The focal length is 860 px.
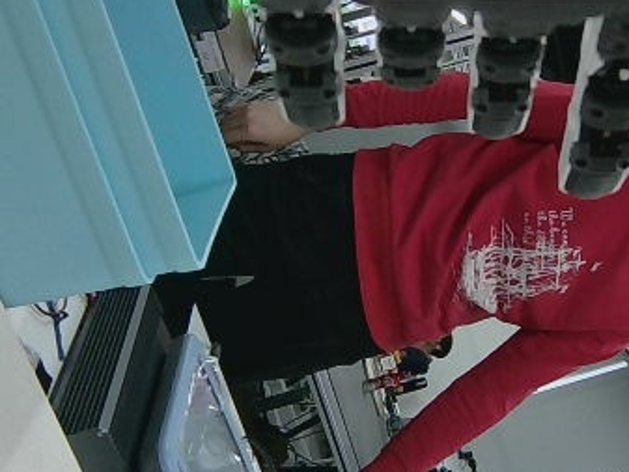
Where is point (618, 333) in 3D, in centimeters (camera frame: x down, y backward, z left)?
(16.6, -142.3, -51.7)

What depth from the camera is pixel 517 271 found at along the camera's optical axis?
1389mm

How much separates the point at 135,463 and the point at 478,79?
1.960 feet

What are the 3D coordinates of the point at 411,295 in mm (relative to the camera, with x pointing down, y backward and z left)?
(99, -1414, -160)

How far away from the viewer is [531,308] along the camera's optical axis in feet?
4.68

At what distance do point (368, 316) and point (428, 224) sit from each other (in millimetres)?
184

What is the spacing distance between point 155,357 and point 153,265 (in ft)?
1.10

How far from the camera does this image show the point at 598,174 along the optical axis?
0.659ft

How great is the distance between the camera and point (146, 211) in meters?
0.51

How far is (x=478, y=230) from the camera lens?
137.4 cm

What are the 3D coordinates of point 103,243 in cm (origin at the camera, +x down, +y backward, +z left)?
(0.4, -51.7, 12.0)

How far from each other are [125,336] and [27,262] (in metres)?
0.27

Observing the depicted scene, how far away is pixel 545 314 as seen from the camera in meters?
1.43

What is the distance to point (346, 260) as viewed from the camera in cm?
140.8

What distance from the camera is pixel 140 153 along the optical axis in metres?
0.50

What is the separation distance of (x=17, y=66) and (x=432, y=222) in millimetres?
964

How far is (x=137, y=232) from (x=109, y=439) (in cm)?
23.0

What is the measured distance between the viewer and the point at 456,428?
1447 mm
